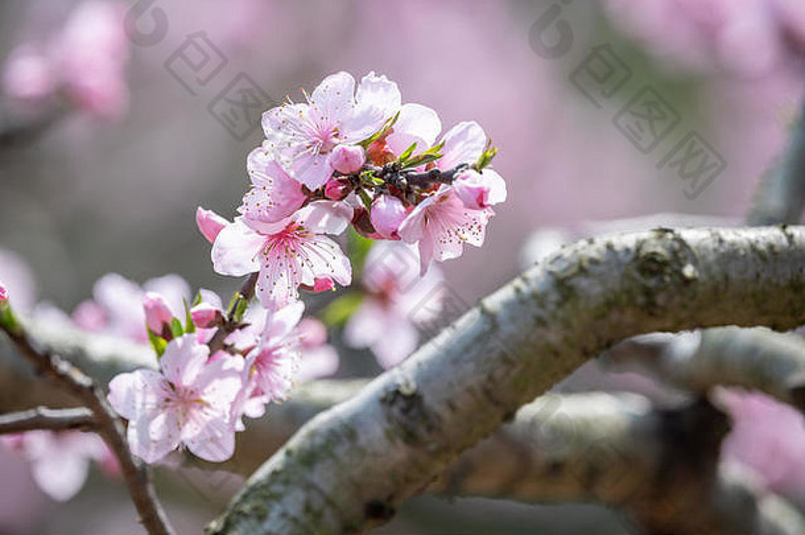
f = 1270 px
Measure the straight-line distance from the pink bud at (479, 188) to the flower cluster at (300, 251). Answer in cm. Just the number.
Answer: 5.6
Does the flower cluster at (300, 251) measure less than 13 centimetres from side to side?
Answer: Yes.
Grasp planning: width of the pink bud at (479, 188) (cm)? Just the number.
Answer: 1.0
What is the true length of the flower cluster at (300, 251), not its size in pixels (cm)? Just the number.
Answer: 11.4
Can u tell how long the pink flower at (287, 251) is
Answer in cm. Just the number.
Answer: 3.5
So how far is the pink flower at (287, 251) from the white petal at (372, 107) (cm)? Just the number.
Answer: 4.7
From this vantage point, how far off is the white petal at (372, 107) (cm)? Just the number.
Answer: 31.2
